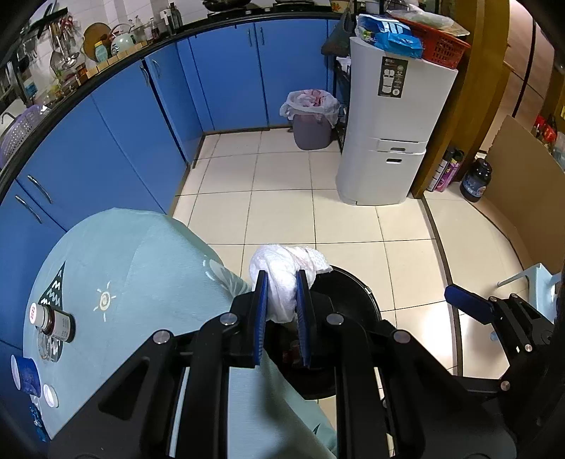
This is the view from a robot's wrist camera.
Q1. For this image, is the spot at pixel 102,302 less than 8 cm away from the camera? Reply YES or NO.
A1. NO.

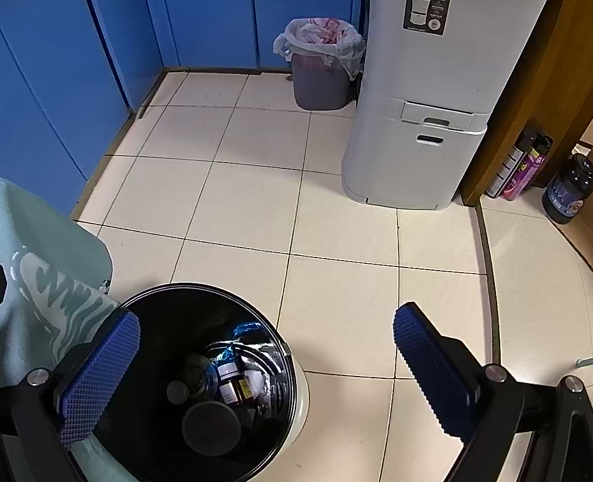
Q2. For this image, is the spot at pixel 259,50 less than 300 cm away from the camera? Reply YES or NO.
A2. YES.

